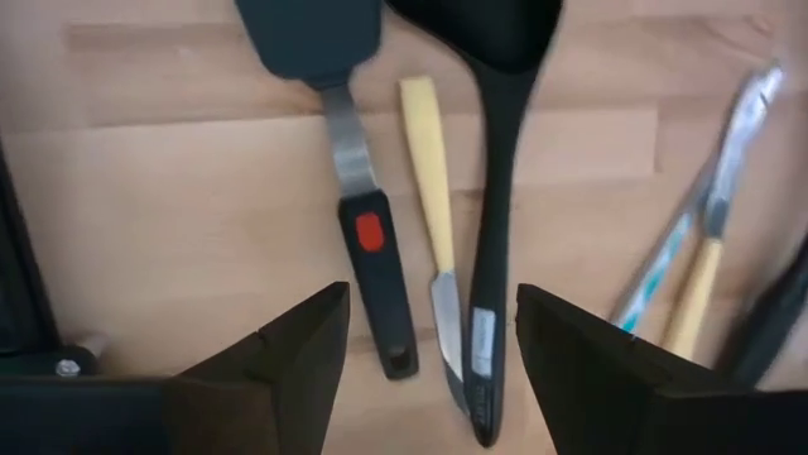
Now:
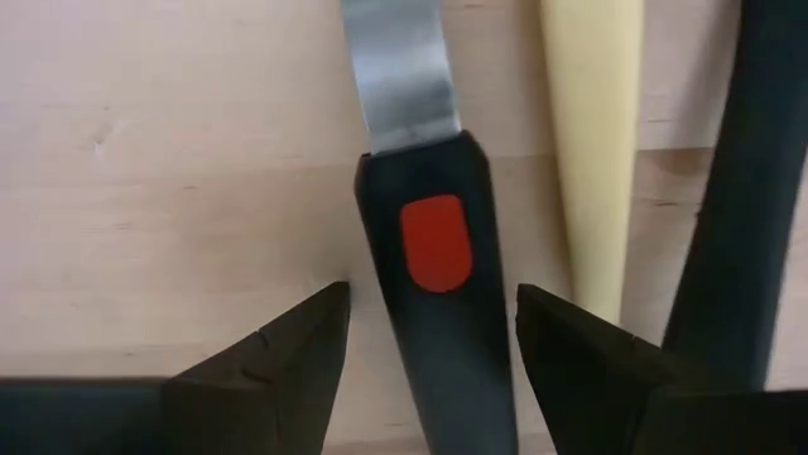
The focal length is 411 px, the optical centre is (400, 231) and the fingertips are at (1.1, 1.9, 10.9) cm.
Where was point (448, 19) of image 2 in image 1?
[369, 139]
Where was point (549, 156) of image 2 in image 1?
[416, 195]
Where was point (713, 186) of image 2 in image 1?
[486, 204]
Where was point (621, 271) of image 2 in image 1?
[452, 243]
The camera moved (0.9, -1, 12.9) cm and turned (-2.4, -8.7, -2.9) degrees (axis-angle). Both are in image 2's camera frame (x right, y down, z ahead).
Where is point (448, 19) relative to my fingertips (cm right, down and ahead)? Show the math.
Same point in image 1: (369, 139)
Lens distortion: small
Corrected for the turn = (369, 139) rotated by (2.4, 8.7, 2.9) degrees = (437, 121)
Shift in y = 121 - 19 = 102 px
Pixels from centre = 121 - 231 = -110 px
Depth = (focal length * move down - pixels from centre * move ahead) / shift = (411 * (-1) - (-110) * 12.9) / 102 = (-411 - (-1419)) / 102 = 1008 / 102 = 9.9 cm
Right of the camera = (x - centre x) * depth / focal length = (448 - 400) * 9.9 / 411 = 1.2 cm
Down from the camera = (y - centre y) * depth / focal length = (19 - 231) * 9.9 / 411 = -5.1 cm
From the fingertips = (right, down, depth) - fingertips = (1.2, -5.1, 9.9) - (1.1, 1.9, 10.9) = (0.1, -7.0, -1.0) cm
Between the fingers? no
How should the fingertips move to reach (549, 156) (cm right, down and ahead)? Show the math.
Same point in image 1: (416, 195)
Lens distortion: small
Corrected for the turn = (416, 195) rotated by (2.4, 8.7, 2.9) degrees = (482, 179)
Shift in x = 482 - 549 = -67 px
Pixels from centre = 482 - 400 = 82 px
Depth = (focal length * move right - pixels from centre * move ahead) / shift = (411 * 0.9 - 82 * 12.9) / (-67) = (369.9 - 1057.8) / (-67) = -687.9 / (-67) = 10.3 cm
Right of the camera = (x - centre x) * depth / focal length = (549 - 400) * 10.3 / 411 = 3.7 cm
Down from the camera = (y - centre y) * depth / focal length = (156 - 231) * 10.3 / 411 = -1.9 cm
From the fingertips = (right, down, depth) - fingertips = (3.7, -1.9, 10.3) - (1.1, 1.9, 10.9) = (2.6, -3.8, -0.6) cm
Between the fingers? no
